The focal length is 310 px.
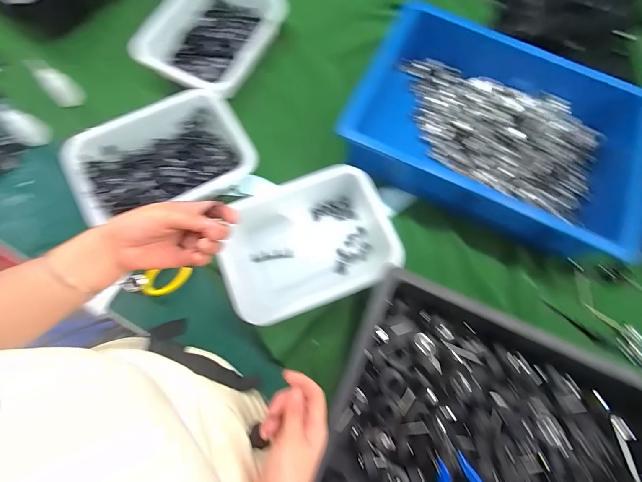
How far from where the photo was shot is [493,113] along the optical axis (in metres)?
0.560

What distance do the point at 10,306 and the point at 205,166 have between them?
315mm

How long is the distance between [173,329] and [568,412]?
0.582 meters

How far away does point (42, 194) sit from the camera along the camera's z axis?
0.548 meters

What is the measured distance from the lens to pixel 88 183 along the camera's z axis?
19.02 inches

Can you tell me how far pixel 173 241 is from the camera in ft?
1.065

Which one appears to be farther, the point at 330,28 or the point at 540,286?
the point at 330,28

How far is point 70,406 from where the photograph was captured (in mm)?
215

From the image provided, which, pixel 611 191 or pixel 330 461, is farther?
pixel 611 191

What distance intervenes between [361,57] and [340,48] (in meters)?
0.050

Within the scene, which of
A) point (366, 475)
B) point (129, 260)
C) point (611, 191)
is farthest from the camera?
point (611, 191)

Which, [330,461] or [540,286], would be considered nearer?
[330,461]

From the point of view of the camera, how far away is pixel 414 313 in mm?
481

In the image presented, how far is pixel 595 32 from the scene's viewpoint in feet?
1.945

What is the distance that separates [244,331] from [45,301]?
258 mm

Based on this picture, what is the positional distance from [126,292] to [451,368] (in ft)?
1.657

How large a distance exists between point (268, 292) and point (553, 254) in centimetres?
47.2

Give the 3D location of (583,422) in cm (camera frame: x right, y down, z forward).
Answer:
(38.5, 26.6, 44.4)

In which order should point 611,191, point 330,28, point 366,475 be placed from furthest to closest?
1. point 330,28
2. point 611,191
3. point 366,475

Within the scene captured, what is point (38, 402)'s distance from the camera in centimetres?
20.7

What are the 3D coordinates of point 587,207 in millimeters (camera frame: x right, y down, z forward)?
(450, -57, 509)

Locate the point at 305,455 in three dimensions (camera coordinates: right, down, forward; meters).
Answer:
(-0.014, 0.197, 0.290)

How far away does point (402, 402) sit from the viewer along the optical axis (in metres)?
0.437
